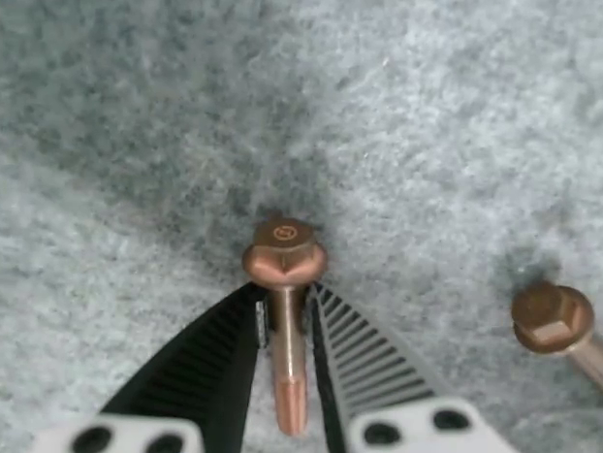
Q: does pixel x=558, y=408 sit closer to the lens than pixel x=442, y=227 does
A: Nope
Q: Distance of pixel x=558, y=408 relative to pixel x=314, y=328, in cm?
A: 9.2
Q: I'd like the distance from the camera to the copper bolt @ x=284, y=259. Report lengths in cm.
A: 10.1
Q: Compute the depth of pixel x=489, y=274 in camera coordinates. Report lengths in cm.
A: 12.1
